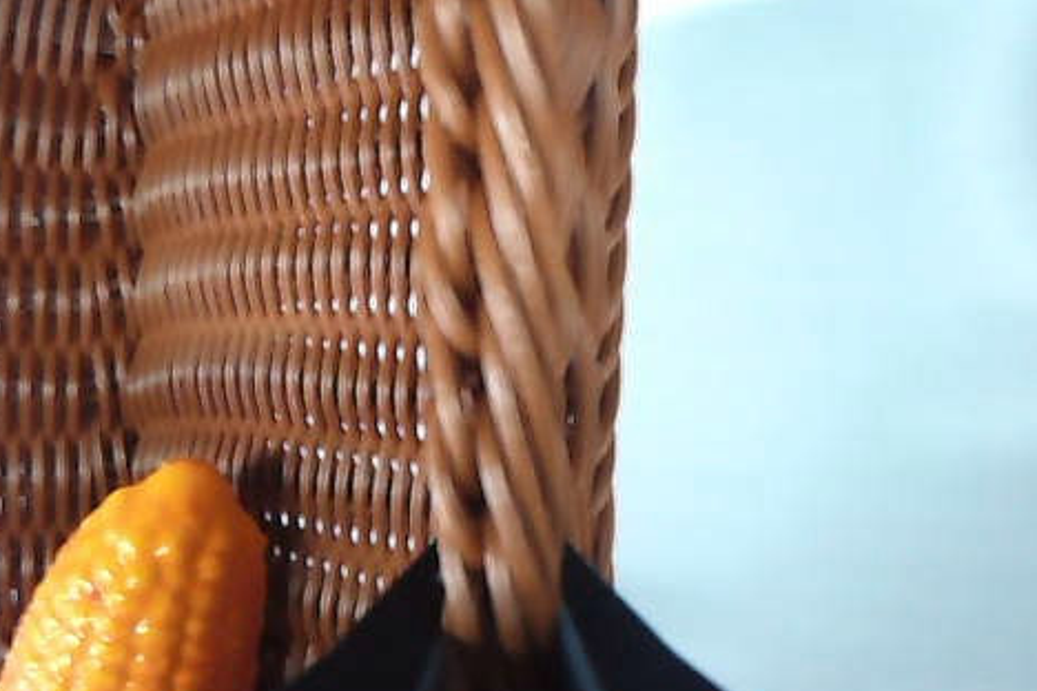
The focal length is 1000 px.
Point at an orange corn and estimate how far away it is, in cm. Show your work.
Position in the image: (134, 652)
Edge pixels: (29, 606), (262, 606)
Size in pixels = 262 - 29 = 233 px
Physical size ≈ 4.4 cm
Depth = focal length · physical size / size in pixels = 1000 · 4.4 / 233 = 18.9 cm
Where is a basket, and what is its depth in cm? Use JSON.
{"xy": [227, 138], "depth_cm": 21.8}
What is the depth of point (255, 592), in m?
0.203
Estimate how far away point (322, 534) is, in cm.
19.9
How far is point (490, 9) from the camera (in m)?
0.104
